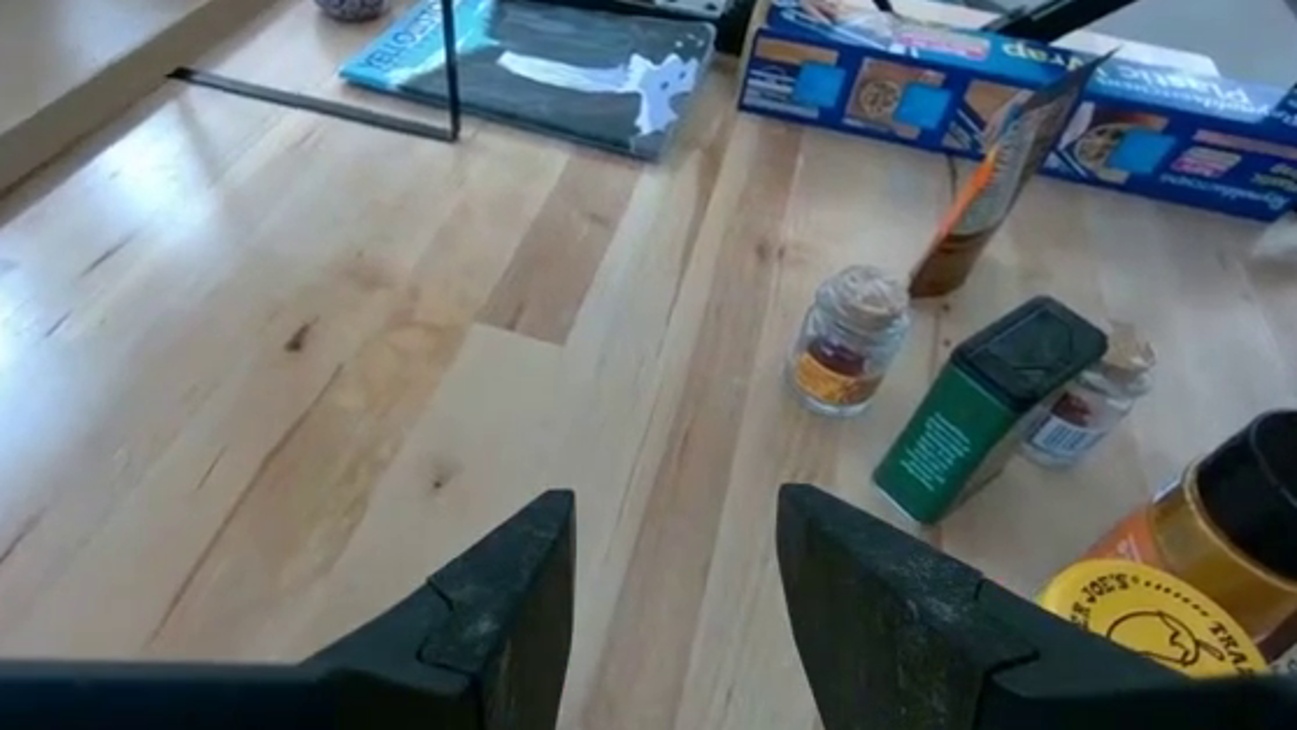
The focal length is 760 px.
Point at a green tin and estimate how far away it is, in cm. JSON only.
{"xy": [1021, 359], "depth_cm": 25.6}
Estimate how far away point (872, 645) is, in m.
0.075
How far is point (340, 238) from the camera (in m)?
0.390
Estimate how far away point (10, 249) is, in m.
0.365
